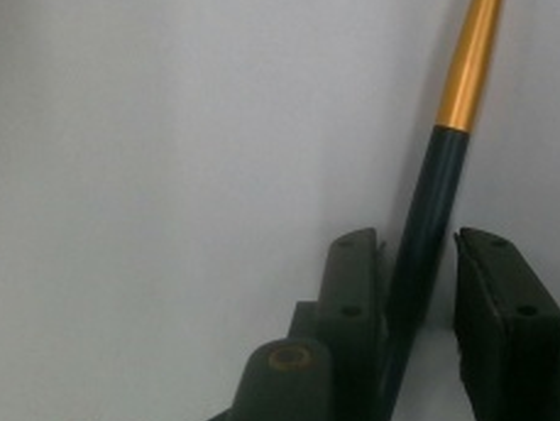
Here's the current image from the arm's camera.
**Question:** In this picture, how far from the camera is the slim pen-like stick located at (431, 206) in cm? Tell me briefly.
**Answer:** Looks like 10.3 cm.

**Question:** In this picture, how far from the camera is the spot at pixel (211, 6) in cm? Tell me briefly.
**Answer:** The spot at pixel (211, 6) sits about 11.4 cm away.

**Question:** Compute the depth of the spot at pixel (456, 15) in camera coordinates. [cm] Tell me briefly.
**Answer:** Around 10.6 cm.

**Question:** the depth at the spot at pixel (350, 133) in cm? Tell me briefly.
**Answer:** The depth is 11.0 cm.

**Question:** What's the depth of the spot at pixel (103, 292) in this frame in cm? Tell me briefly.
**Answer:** It's 12.1 cm away.

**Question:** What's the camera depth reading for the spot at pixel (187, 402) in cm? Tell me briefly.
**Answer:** Approximately 11.9 cm.

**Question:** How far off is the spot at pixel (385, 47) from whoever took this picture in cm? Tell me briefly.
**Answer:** I'd estimate 10.8 cm.

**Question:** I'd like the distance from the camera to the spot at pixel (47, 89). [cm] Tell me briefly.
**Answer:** I'd estimate 12.0 cm.

